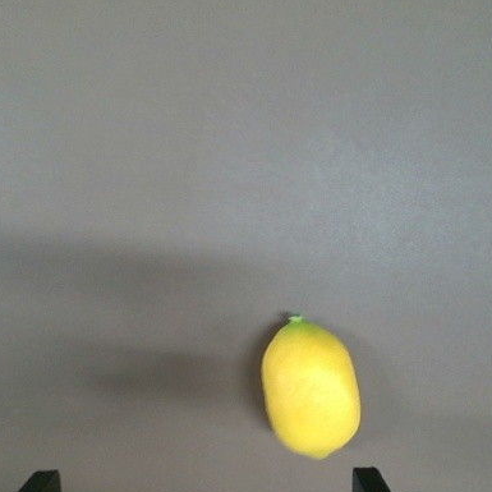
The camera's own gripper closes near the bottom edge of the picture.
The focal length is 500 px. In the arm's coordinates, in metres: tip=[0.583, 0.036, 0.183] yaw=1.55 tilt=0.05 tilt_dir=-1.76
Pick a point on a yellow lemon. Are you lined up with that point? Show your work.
Yellow lemon: at (312, 390)
Going straight down, the gripper lands at: (236, 355)
Error right in the image ~ 0.046 m
Error up in the image ~ -0.008 m
Image right, in the arm's axes = (cos(yaw), sin(yaw)) = (cos(1.55), sin(1.55)) = (0.021, 1.000)
Image up, in the arm's axes = (-sin(yaw), cos(yaw)) = (-1.000, 0.021)
Move = error right * image right + error up * image up = 0.046 * (0.021, 1.000) + (-0.008) * (-1.000, 0.021) = (0.009, 0.046) m
Target = tip + move = (0.583, 0.036) + (0.009, 0.046) = (0.592, 0.082) m
Length of the move = sqrt(0.009**2 + 0.046**2) = 0.047 m
Lined up (within 0.02 m)? 0.047 >= 0.02, so no
